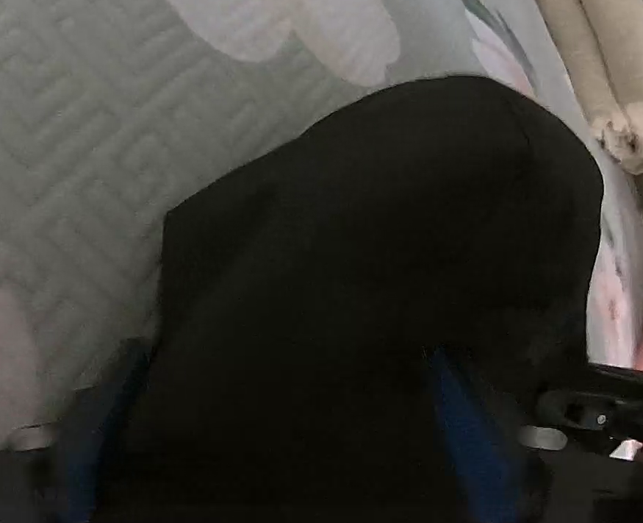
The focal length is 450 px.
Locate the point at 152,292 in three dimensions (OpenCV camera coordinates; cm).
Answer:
(-4.3, 0.8, 11.0)

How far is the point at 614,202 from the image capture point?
66.0cm

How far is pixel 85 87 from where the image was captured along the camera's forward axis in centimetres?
10.5

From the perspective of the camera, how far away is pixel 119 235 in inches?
4.19

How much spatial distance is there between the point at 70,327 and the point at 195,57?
3.62 inches

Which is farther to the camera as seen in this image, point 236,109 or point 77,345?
point 236,109

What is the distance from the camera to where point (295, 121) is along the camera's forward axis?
15.8 centimetres

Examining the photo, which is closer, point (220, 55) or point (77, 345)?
point (77, 345)

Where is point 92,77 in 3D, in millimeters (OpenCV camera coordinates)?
(-63, -50, 106)

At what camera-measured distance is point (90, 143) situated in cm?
10.4

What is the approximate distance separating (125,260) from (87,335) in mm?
22

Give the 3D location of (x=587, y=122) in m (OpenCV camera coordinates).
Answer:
(0.483, -0.238, 0.686)

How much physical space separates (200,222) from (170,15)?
7.4 centimetres

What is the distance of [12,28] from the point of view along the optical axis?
0.09 meters

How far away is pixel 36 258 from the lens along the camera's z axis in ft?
0.30

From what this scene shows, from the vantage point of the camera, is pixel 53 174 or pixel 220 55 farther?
pixel 220 55

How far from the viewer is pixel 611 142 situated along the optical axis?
71.8 centimetres

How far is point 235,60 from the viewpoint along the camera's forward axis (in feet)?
0.47

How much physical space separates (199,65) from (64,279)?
80 millimetres

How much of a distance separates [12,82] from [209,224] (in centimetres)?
6.7

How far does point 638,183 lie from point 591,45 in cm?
47.5
